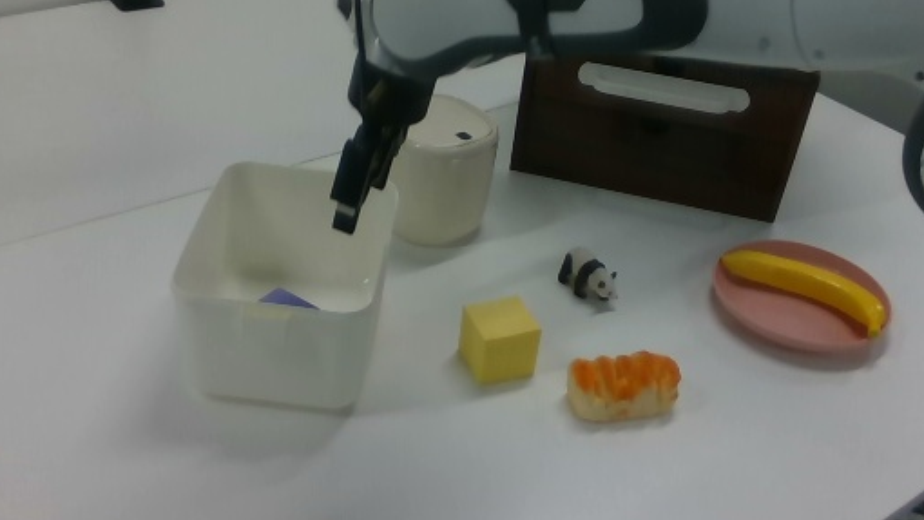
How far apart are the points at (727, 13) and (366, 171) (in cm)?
37.6
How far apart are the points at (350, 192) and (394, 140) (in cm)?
6.4
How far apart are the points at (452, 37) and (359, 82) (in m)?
0.210
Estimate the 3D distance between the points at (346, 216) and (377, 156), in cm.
6.2
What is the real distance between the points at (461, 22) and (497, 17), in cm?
2.9
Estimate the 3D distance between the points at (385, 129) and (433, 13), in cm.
22.6
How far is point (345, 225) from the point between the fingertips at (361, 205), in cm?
5.7
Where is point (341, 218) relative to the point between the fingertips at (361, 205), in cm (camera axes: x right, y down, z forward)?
-1.4, 1.2, -5.5
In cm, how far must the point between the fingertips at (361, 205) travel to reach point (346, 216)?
6.0
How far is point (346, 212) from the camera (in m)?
1.005
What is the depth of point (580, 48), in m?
0.726
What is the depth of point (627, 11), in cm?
69.9
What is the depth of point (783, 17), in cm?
67.2
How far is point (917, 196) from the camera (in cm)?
62.1
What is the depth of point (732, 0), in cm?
68.2
